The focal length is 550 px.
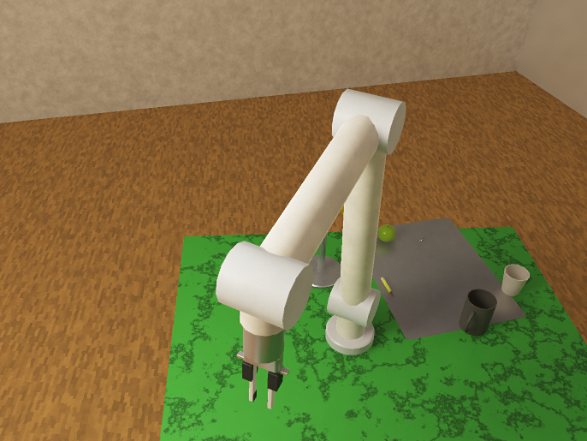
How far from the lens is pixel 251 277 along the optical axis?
79.0 cm

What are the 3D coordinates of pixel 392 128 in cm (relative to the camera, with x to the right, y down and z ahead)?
(18.4, -17.2, 102.6)

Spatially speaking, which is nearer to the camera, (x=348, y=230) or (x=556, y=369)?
(x=348, y=230)

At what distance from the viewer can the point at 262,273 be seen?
0.79 meters

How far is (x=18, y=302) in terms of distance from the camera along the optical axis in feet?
8.18

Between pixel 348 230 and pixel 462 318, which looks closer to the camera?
pixel 348 230

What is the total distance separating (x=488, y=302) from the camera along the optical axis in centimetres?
158.1

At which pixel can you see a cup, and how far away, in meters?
[514, 279], 1.658 meters

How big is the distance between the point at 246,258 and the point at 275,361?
0.21 metres

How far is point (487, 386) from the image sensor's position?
1.44 meters

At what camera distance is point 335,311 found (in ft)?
4.77

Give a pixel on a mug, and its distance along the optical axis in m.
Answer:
(476, 316), 1.532 m

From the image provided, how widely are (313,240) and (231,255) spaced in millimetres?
137

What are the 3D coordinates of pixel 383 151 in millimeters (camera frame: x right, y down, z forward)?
(174, -132, 1057)

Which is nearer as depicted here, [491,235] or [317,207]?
[317,207]

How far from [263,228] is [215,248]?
3.709ft

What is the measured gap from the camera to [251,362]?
36.55 inches

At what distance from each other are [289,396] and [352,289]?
12.60 inches

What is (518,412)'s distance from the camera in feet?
4.53
